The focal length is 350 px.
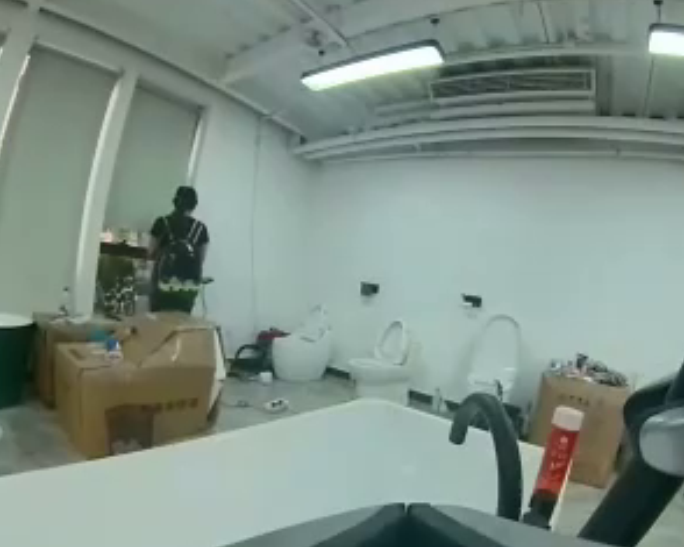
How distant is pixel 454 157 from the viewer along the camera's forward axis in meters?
4.069

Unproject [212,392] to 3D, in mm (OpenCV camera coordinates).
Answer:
(-892, 774, 2280)

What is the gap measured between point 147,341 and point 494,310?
3164 mm

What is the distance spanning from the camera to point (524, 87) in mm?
2825

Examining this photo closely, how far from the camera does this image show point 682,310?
2360mm

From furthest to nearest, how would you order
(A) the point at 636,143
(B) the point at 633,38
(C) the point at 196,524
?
(A) the point at 636,143, (B) the point at 633,38, (C) the point at 196,524

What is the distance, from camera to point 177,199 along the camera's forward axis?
3.331 meters

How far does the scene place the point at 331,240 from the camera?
501.0 centimetres

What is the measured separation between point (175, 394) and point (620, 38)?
4.103 m

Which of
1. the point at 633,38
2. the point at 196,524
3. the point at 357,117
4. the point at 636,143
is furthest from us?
the point at 357,117

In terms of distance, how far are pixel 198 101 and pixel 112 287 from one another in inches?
88.25

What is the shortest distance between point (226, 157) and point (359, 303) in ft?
8.078

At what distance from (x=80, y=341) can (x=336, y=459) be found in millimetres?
2166

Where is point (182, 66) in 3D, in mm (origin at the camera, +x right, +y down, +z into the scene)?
(-1698, -2175, 3467)

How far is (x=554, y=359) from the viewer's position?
3.024 meters

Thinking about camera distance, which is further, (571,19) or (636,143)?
(636,143)

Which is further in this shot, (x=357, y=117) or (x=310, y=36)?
(x=357, y=117)

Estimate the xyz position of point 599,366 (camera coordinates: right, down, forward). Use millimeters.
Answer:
(2097, 718, 2339)

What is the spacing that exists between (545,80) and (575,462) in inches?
127.54

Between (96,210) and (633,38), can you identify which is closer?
(633,38)

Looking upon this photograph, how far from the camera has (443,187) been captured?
410.0cm

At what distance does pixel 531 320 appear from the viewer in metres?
3.247

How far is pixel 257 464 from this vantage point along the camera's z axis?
88.0cm
